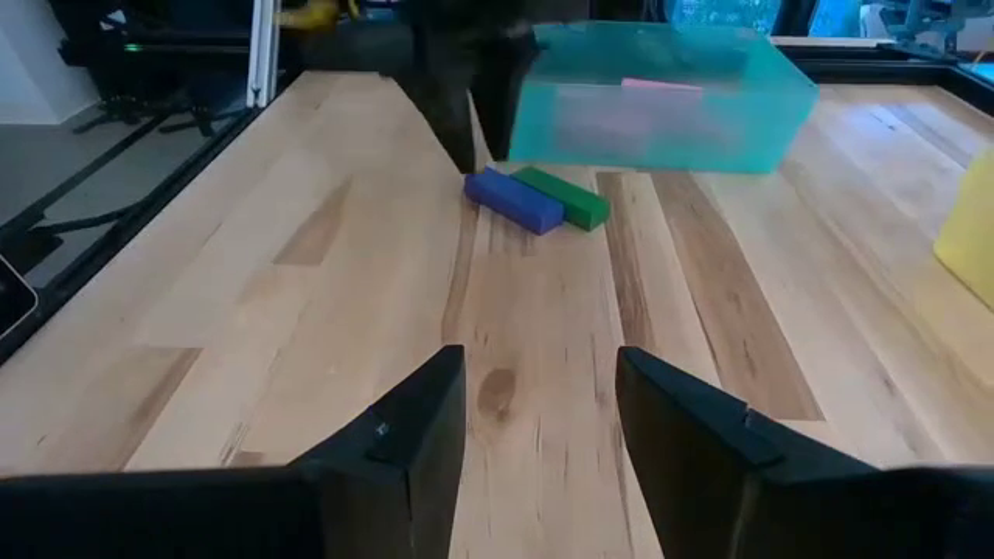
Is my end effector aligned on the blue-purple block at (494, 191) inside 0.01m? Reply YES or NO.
NO
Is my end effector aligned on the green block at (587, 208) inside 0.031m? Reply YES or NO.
NO
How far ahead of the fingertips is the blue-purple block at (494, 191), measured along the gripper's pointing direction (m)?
0.256m
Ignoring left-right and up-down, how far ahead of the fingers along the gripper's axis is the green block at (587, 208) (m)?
0.239m
